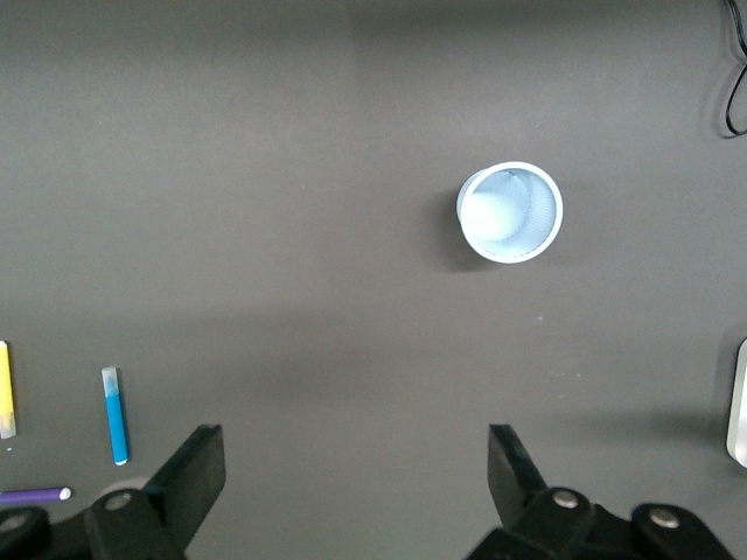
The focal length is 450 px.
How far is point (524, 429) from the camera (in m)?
0.555
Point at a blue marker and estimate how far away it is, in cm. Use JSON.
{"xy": [116, 415], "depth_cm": 57.9}
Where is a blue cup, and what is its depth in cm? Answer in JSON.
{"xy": [511, 211], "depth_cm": 49.5}
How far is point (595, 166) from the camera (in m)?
0.485
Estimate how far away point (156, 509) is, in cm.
11.1
